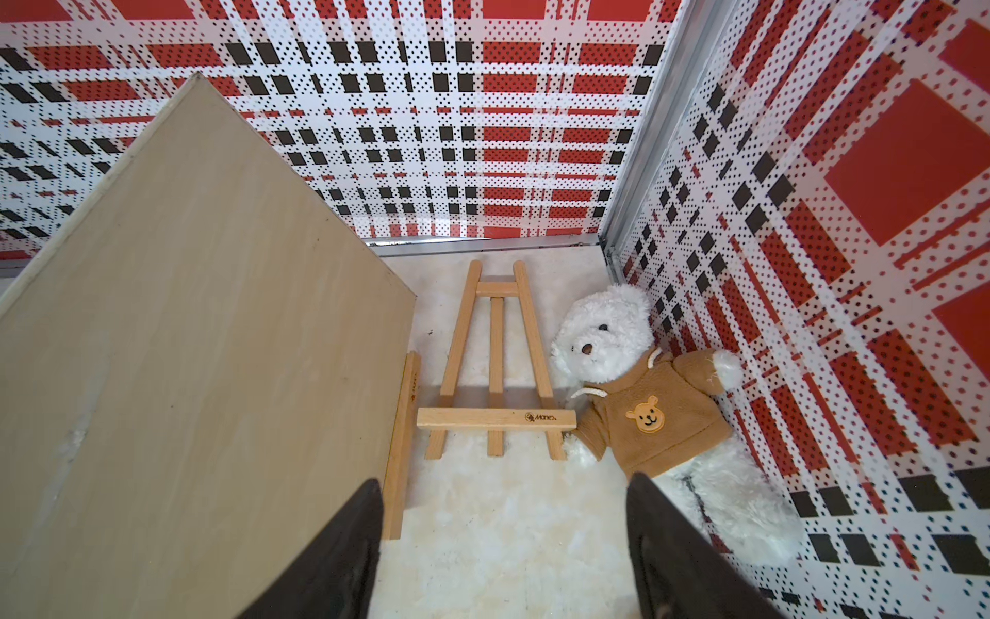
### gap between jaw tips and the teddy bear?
0.347 metres

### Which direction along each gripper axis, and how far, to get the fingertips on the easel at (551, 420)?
0.062 metres right; 0.215 metres down; 0.255 metres forward

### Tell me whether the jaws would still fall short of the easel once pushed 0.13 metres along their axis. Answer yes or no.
yes

